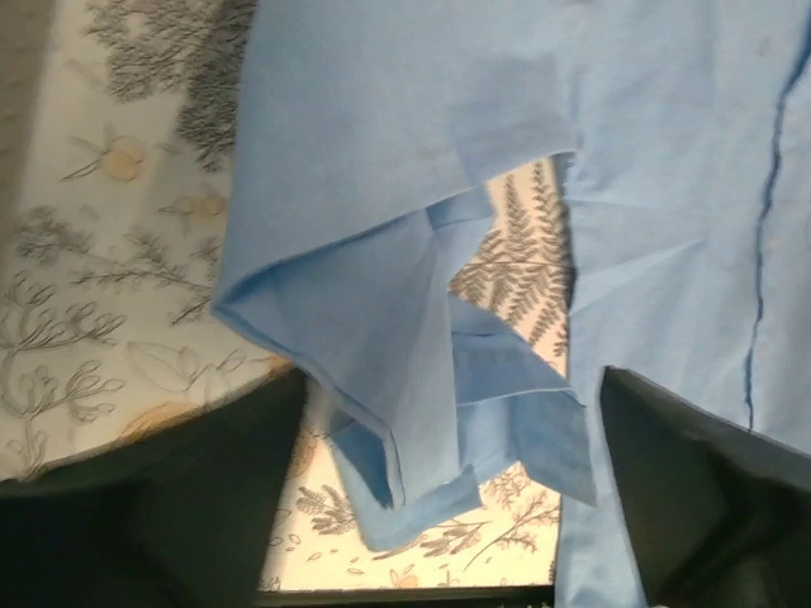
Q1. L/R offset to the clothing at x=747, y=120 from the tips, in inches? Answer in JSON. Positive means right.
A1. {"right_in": 7.4}

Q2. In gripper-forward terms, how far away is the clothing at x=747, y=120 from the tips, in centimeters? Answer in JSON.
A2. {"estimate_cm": 24.1}

